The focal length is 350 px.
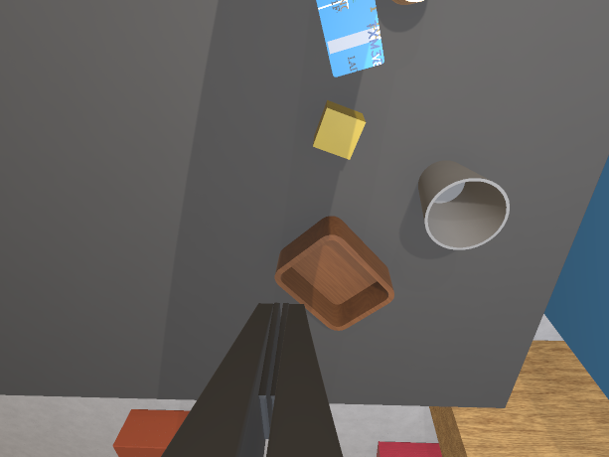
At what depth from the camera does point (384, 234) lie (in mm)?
457

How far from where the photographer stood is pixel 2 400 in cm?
201.2

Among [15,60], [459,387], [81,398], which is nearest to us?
[15,60]

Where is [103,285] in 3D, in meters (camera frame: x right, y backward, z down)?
(-0.303, -0.532, 0.086)

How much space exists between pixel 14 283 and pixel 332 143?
1.755 ft

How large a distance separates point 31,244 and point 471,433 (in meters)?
1.377

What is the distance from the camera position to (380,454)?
1941 mm

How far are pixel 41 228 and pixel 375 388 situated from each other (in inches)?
22.85

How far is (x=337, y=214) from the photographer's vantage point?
0.446m

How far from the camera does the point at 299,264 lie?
486mm

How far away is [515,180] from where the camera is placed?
408 mm

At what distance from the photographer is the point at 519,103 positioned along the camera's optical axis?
0.366m

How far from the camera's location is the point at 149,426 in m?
1.886

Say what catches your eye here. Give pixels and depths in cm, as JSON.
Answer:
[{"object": "cup", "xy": [461, 206], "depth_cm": 40.5}, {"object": "tray", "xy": [334, 274], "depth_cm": 49.1}, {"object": "block", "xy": [339, 130], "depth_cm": 35.1}, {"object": "card", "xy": [350, 27], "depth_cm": 33.9}]

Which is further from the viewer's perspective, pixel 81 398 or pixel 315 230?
pixel 81 398

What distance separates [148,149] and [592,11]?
481mm

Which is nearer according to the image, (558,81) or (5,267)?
(558,81)

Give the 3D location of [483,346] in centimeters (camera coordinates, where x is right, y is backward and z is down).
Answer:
(28.5, -54.9, 18.7)
